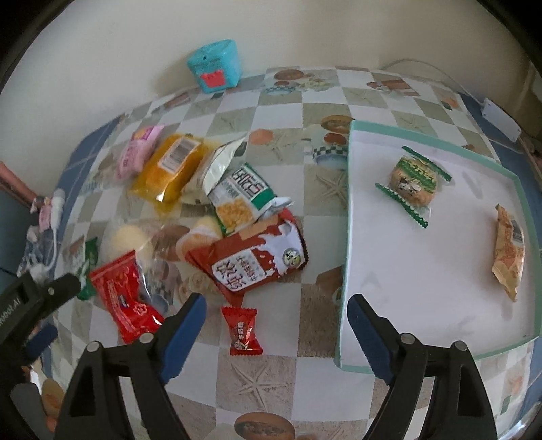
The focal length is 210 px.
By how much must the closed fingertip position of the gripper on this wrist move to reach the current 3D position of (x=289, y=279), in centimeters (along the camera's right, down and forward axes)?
(1.1, -0.2, 4.1)

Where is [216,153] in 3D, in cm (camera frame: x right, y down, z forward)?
(-5.5, -8.1, 18.1)

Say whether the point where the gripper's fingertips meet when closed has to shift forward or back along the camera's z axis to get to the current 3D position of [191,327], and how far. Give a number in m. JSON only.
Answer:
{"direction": "back", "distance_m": 0.042}

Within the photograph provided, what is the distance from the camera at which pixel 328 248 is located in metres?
0.17

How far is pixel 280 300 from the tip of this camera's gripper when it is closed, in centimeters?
3.9

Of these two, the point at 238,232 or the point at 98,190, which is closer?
the point at 238,232

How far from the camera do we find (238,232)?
15.3 cm

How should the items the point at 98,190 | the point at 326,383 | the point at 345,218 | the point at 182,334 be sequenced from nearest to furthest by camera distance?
1. the point at 182,334
2. the point at 326,383
3. the point at 345,218
4. the point at 98,190

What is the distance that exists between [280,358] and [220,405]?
7.4cm

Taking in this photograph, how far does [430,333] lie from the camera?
129mm

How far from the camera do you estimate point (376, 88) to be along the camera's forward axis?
253mm

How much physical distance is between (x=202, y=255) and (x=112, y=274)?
0.10 m

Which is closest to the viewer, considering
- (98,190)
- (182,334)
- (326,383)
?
(182,334)

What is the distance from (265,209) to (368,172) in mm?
115

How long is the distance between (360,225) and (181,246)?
153mm

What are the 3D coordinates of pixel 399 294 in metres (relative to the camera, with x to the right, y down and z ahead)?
(0.104, 0.047, 0.148)

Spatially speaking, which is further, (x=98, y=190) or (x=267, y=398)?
(x=98, y=190)

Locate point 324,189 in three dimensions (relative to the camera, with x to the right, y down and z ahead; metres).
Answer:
(0.049, -0.048, 0.196)

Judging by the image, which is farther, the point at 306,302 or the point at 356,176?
the point at 356,176

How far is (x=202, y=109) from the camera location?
0.29 metres

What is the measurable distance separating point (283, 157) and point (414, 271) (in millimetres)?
176

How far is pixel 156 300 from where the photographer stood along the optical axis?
18.1 cm

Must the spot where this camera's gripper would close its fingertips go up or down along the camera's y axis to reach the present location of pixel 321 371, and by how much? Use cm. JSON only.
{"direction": "down", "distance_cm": 6.9}

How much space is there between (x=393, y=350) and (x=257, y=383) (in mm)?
126

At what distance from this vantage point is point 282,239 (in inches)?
5.46

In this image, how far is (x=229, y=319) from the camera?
14.8 cm

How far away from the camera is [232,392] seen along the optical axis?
0.14m
